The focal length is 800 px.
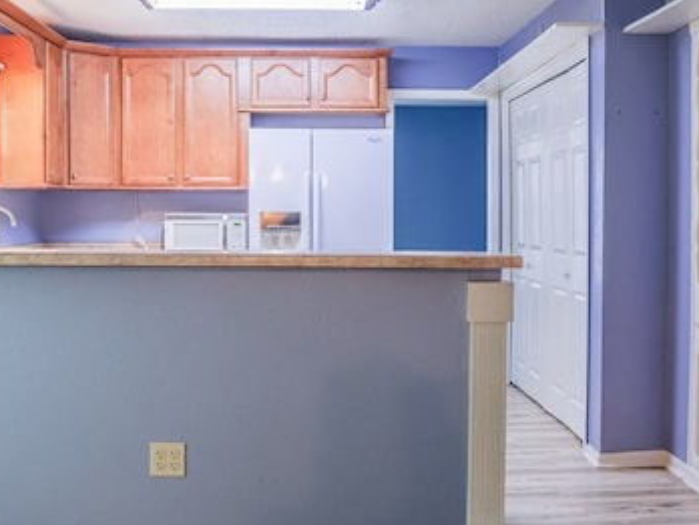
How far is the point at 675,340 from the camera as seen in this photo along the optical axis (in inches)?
149

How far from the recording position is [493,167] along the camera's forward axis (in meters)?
5.87

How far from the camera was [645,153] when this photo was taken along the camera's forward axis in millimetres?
3852

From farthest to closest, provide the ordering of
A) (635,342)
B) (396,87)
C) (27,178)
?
(396,87) > (27,178) > (635,342)

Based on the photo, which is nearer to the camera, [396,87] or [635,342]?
[635,342]

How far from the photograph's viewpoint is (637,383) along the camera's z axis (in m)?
3.90

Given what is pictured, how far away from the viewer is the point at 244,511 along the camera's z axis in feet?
8.56

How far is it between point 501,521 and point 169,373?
1.19 m

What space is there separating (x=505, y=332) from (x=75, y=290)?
1.40 metres

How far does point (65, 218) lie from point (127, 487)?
348cm

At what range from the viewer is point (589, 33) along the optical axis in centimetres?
394

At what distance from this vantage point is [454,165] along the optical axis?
751cm

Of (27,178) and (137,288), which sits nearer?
(137,288)

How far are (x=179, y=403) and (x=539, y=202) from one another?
3.14 metres

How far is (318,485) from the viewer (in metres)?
2.61

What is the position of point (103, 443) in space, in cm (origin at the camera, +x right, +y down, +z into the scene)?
(-80, 59, 259)

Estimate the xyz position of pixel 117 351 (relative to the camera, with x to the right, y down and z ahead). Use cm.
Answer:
(-75, 29, 257)

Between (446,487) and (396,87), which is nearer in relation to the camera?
(446,487)

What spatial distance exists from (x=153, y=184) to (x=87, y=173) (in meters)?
0.43

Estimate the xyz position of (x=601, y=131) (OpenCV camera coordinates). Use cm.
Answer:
(122, -63, 387)

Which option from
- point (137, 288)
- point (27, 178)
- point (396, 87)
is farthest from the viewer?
point (396, 87)

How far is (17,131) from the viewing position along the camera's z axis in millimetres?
4858

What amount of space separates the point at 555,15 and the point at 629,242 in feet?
4.84
